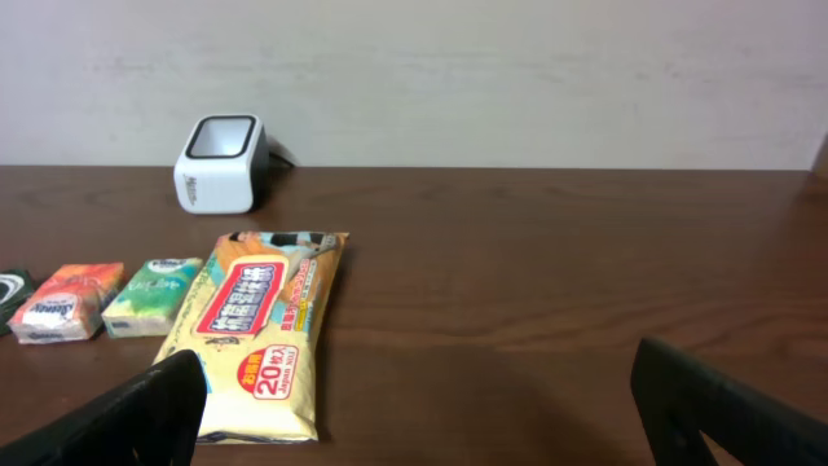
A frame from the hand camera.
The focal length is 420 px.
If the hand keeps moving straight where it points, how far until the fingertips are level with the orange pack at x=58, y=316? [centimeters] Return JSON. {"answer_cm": 18.2}
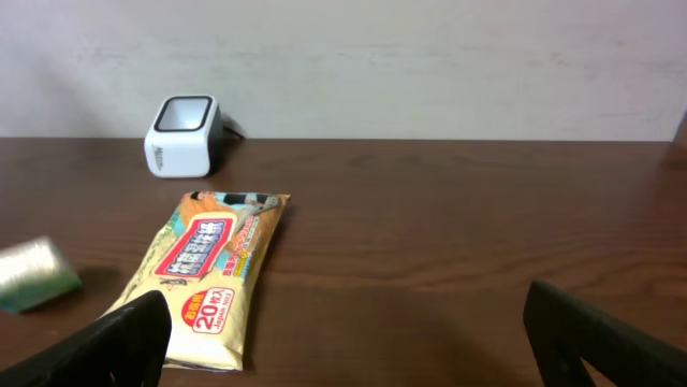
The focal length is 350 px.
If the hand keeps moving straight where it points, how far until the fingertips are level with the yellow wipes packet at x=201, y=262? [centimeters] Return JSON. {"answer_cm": 16.7}
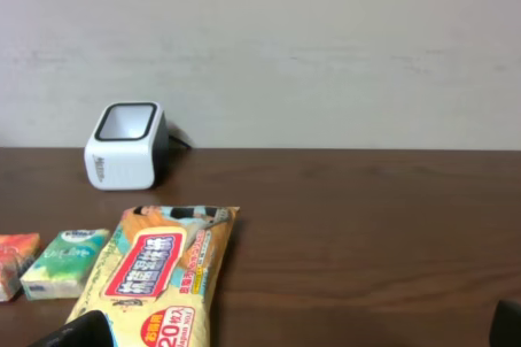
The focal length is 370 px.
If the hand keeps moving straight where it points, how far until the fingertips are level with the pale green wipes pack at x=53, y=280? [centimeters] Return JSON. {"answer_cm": 18.4}
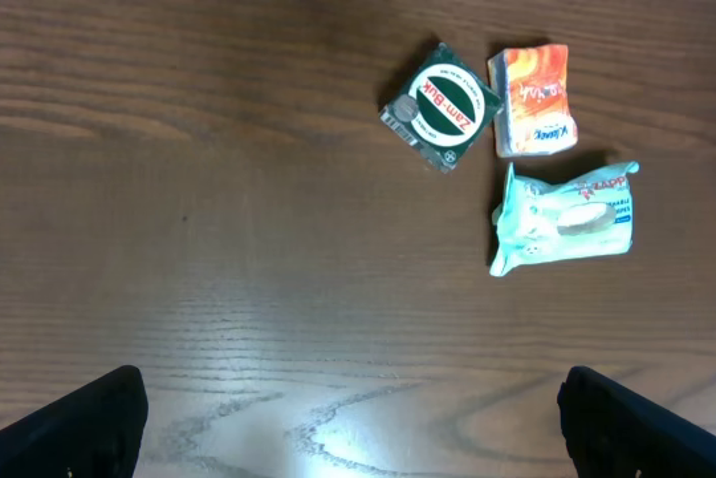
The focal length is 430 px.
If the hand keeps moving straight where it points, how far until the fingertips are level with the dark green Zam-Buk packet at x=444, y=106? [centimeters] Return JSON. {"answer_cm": 23.6}
